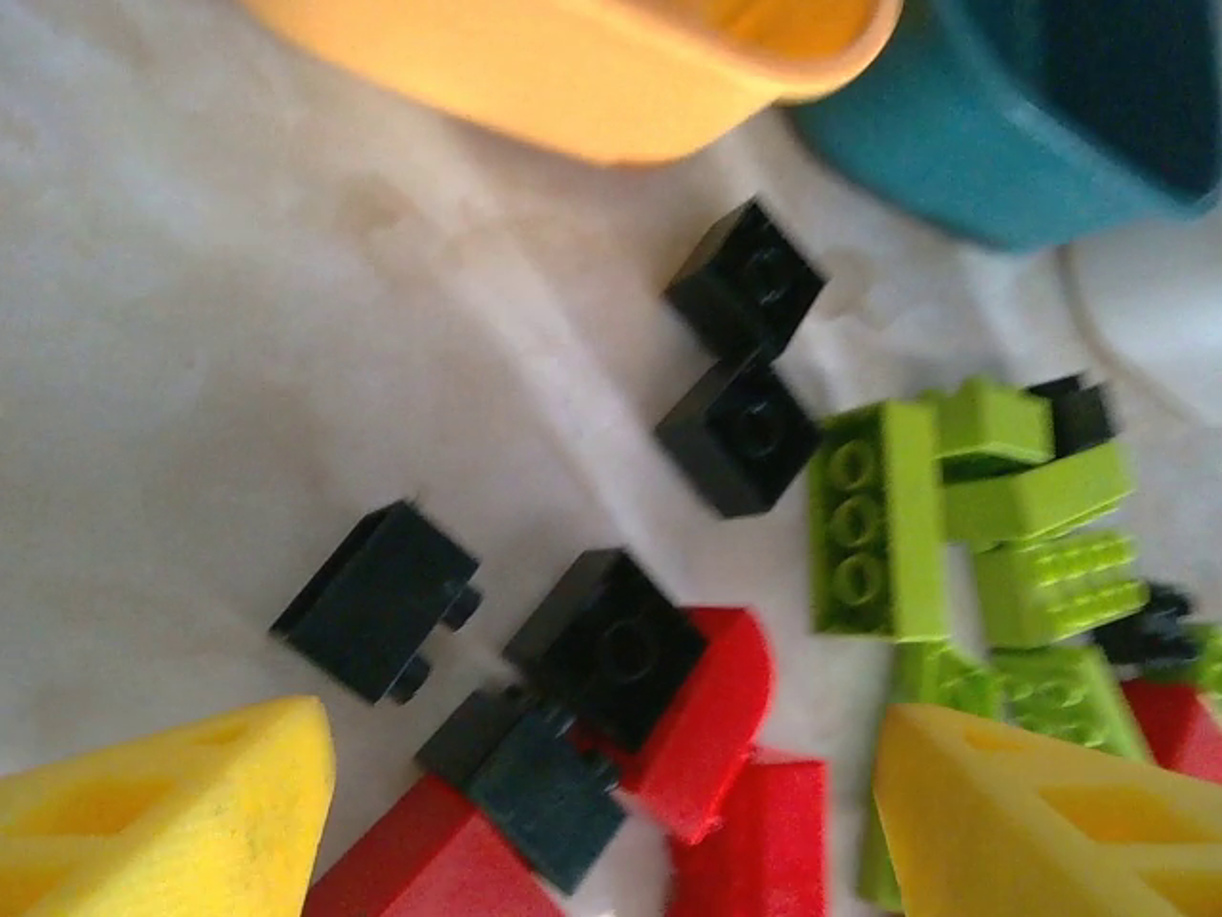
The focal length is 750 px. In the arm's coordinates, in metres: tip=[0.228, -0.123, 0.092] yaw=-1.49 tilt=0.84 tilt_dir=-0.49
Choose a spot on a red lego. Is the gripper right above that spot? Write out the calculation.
Red lego: pixel (430, 860)
Where the gripper would land: (412, 692)
Gap right in the image ≈ -0.005 m, after correcting for the viewing angle (in raw pixels, the point is right of the landing spot)
Gap up in the image ≈ -0.026 m
Image right, in the arm's axes = (cos(yaw), sin(yaw)) = (cos(-1.49), sin(-1.49)) = (0.081, -0.997)
Image up, in the arm's axes = (-sin(yaw), cos(yaw)) = (0.997, 0.081)
Move = gap right × image right + gap up × image up = -0.005 × (0.081, -0.997) + (-0.026) × (0.997, 0.081) = (-0.026, 0.003) m
Goal = tip + move = (0.228, -0.123) + (-0.026, 0.003) = (0.202, -0.120) m
Distance to move = √((-0.026)² + 0.003²) = 0.026 m
Lined up (within 0.02 m)? 0.026 ≥ 0.02, so no
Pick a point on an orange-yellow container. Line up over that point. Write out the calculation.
Orange-yellow container: pixel (604, 81)
Where the gripper would land: (412, 692)
Gap right in the image ≈ 0.017 m
Gap up in the image ≈ 0.124 m
Image right, in the arm's axes = (cos(yaw), sin(yaw)) = (cos(-1.49), sin(-1.49)) = (0.081, -0.997)
Image up, in the arm's axes = (-sin(yaw), cos(yaw)) = (0.997, 0.081)
Move = gap right × image right + gap up × image up = 0.017 × (0.081, -0.997) + 0.124 × (0.997, 0.081) = (0.125, -0.007) m
Goal = tip + move = (0.228, -0.123) + (0.125, -0.007) = (0.353, -0.130) m
Distance to move = √(0.125² + (-0.007)²) = 0.125 m
Lined up already (within 0.02 m)? 0.125 ≥ 0.02, so no
